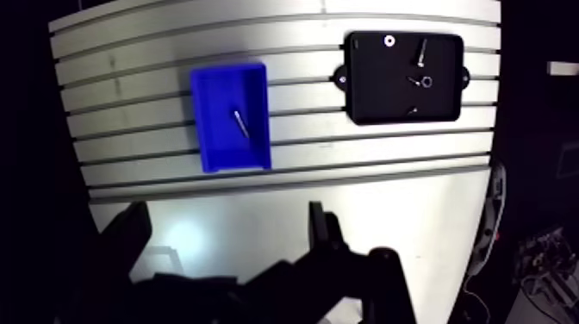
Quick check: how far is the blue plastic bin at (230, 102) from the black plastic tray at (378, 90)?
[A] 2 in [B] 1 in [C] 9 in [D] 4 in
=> C
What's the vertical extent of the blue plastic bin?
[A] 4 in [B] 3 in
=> B
